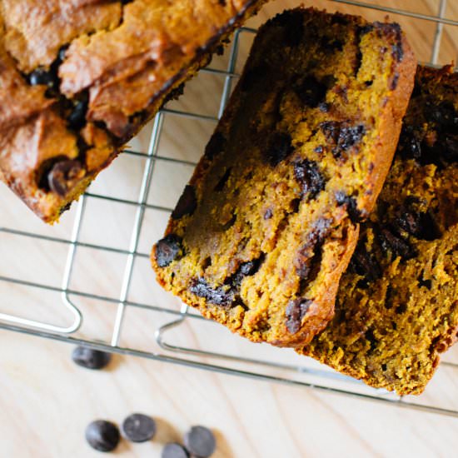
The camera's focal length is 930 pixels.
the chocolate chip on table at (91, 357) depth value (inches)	13.0
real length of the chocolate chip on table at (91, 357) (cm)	1.4
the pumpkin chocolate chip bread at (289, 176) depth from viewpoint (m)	0.261
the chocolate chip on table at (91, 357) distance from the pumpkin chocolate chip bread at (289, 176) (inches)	4.5
